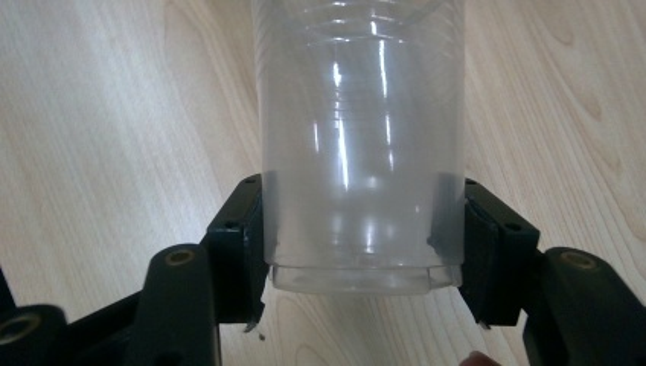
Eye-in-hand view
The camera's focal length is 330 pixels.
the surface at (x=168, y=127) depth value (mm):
179
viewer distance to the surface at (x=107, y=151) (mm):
176
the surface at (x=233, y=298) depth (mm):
74
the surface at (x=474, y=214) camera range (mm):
80
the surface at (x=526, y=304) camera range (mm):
72
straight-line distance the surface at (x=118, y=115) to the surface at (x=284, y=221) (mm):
149
